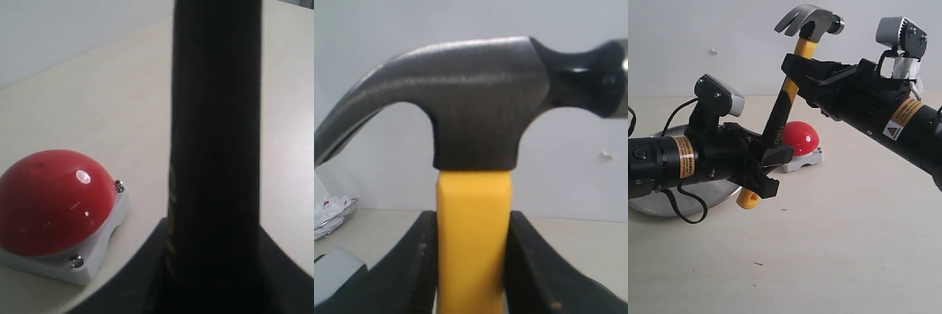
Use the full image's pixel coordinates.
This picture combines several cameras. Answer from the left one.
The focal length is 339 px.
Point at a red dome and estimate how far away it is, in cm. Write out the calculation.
Location: (50, 200)
Edges: (51, 150), (51, 254)
Span in the image = 254 − 150 = 104 px
Real span ≈ 7.3 cm
Distance = focal length × real span / span in the image = 339 × 7.3 / 104 = 23.8 cm
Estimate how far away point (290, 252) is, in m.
0.288
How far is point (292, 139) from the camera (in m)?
0.402
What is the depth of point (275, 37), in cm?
62.1
